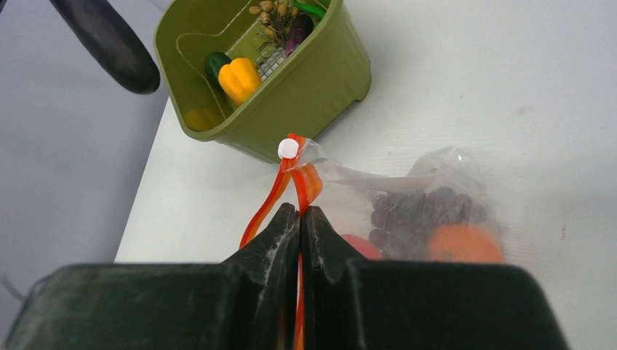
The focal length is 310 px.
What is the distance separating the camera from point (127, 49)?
0.302 meters

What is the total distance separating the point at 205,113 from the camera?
529 mm

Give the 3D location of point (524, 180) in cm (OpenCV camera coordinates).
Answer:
(23.7, 0.8, 33.7)

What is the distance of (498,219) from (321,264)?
0.331 metres

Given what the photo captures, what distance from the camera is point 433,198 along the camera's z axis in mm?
356

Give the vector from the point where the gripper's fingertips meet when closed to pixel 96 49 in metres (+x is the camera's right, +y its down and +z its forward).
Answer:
(-0.196, -0.135, 0.144)

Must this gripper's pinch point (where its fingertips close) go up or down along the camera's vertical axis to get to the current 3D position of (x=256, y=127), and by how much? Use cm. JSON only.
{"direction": "up", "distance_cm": 7.6}

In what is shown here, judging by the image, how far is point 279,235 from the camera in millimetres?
106

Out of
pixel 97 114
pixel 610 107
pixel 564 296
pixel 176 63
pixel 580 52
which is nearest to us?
pixel 564 296

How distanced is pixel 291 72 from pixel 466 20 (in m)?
0.271

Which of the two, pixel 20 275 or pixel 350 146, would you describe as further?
pixel 20 275

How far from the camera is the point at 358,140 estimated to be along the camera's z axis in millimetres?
468

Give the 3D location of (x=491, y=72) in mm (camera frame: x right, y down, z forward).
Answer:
(235, -128, 394)

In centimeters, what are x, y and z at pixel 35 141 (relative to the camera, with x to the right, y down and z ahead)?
(-56.1, -6.7, 64.2)

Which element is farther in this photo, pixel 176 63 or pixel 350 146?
pixel 176 63

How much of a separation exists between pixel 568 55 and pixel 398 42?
8.51 inches

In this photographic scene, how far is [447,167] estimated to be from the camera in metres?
0.375

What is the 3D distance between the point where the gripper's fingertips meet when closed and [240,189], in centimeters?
43.4

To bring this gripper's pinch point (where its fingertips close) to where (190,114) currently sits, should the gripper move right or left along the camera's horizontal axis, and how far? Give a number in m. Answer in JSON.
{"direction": "left", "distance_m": 0.171}

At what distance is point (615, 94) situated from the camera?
32.0 cm

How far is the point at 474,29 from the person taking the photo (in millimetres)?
426

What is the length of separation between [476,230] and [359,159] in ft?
0.590

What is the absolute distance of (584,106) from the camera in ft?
1.084

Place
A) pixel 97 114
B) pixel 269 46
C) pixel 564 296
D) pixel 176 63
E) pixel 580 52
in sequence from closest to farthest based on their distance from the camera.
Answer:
pixel 564 296, pixel 580 52, pixel 176 63, pixel 269 46, pixel 97 114

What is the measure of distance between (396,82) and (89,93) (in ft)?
2.239

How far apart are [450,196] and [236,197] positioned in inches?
14.11

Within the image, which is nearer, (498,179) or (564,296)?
(564,296)
